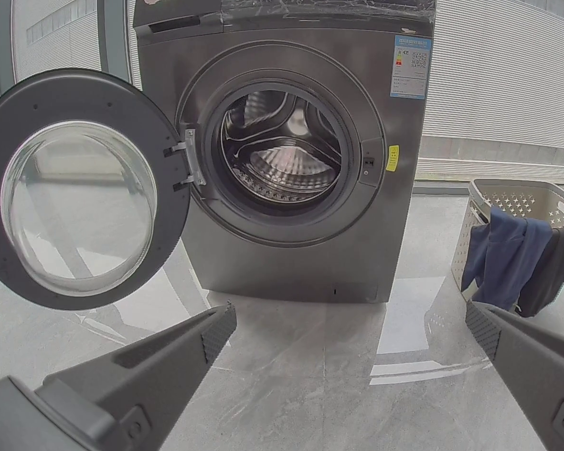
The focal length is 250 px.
Operator: Estimate the distance between the camera and the spot at (242, 337).
Robot: 0.713 m
Operator: Estimate the distance between the camera and the spot at (191, 185).
Robot: 0.602 m
Operator: Estimate the distance between the camera and the spot at (221, 152).
Robot: 0.605 m
Operator: Estimate the distance between the camera and the spot at (406, 279).
Robot: 0.791 m
Operator: Estimate the distance between the camera and the spot at (455, 56).
Robot: 0.820 m
Operator: Estimate the distance between the camera and the spot at (481, 60).
Robot: 0.787 m
Operator: Distance, the spot at (221, 152) to the spot at (242, 337)?
Robot: 0.508 m
